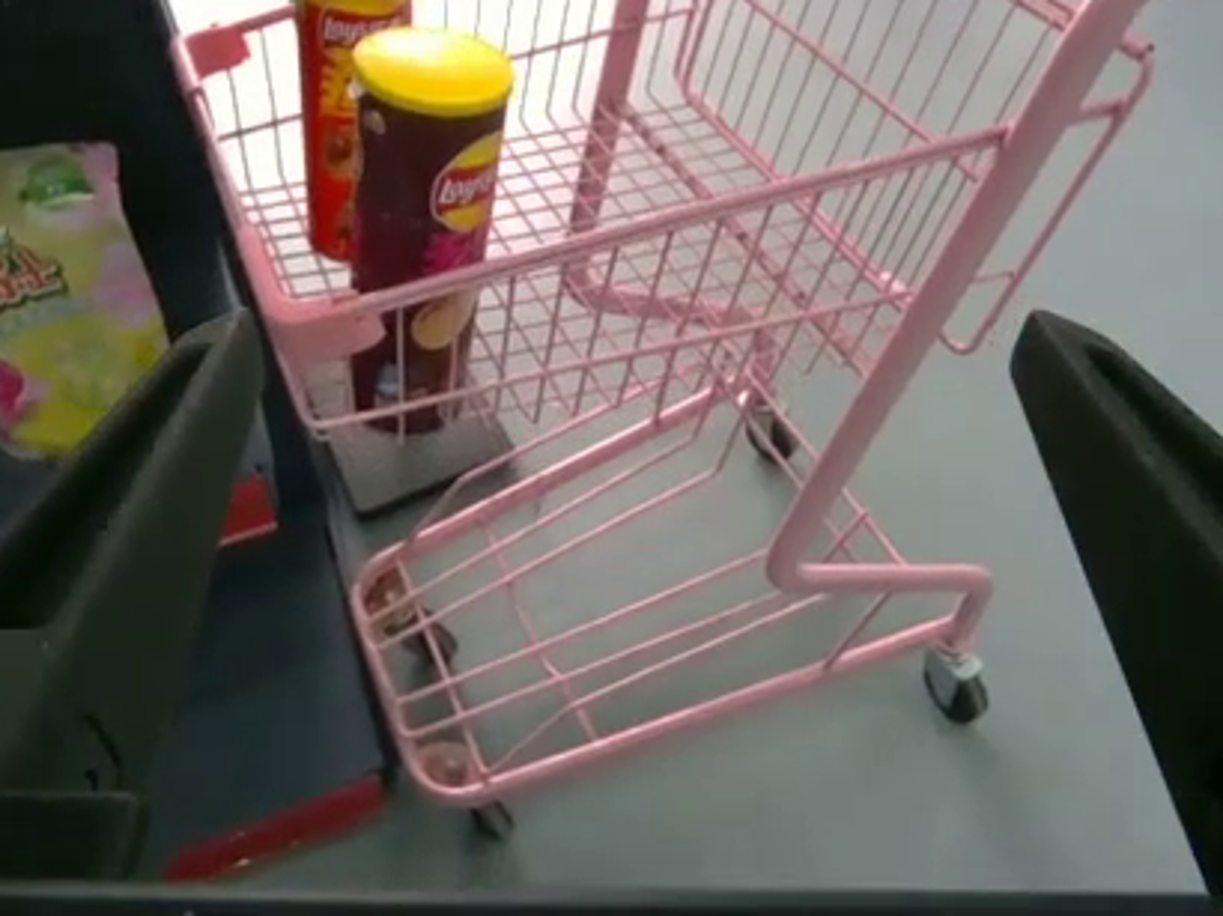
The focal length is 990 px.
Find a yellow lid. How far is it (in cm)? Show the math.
Location: (431, 70)
Opposite edges: (353, 71), (511, 71)
Span in the image = 511 - 353 = 158 px
Real span ~ 6.7 cm
Distance = focal length * real span / span in the image = 990 * 6.7 / 158 = 42.0 cm
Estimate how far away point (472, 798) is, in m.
0.919
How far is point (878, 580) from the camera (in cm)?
83.6
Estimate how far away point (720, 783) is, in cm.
104.2
